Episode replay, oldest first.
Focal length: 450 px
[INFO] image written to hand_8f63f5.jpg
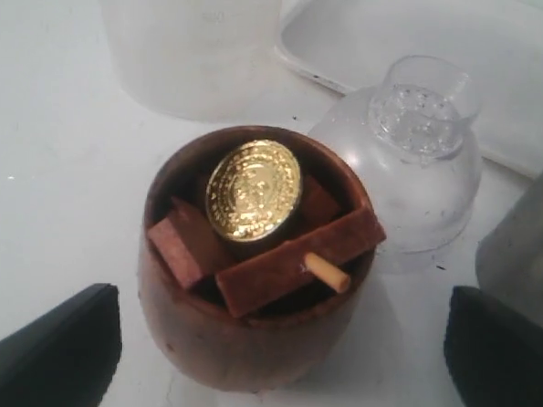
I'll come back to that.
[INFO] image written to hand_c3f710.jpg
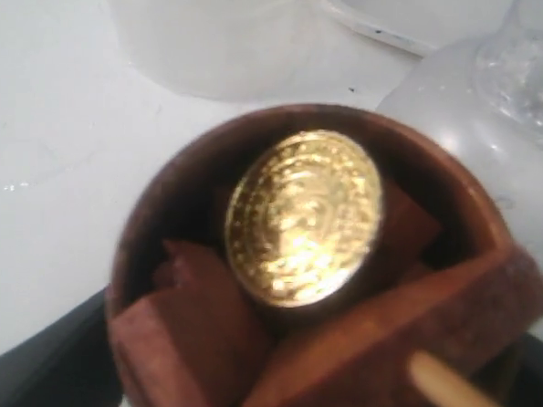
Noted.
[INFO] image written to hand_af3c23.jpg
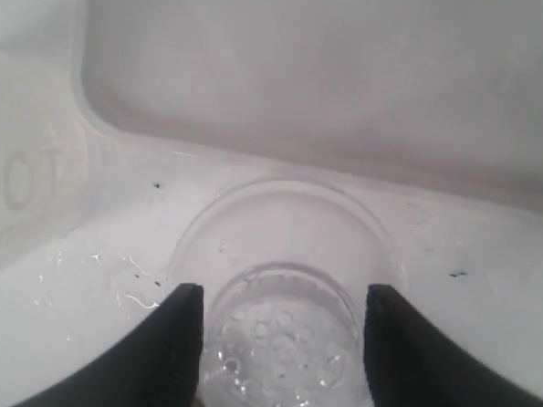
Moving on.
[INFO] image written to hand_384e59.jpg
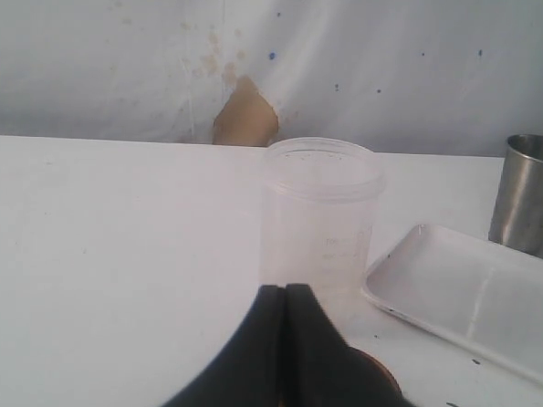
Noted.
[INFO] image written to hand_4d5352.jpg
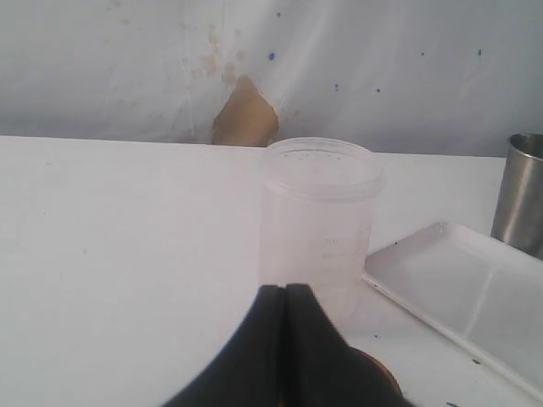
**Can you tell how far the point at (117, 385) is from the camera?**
Looks like 32.2 cm.

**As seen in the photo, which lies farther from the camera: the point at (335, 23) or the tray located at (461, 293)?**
The point at (335, 23) is the farther one.

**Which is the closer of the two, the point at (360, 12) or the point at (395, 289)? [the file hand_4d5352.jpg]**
That would be the point at (395, 289).

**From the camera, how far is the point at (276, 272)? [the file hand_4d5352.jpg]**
Maybe 36.8 cm.

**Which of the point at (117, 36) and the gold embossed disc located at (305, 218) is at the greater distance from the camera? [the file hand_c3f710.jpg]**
The point at (117, 36) is the farther one.

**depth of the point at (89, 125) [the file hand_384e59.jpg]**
The depth is 73.7 cm.

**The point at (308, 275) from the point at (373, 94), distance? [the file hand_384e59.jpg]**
They're about 46.2 cm apart.

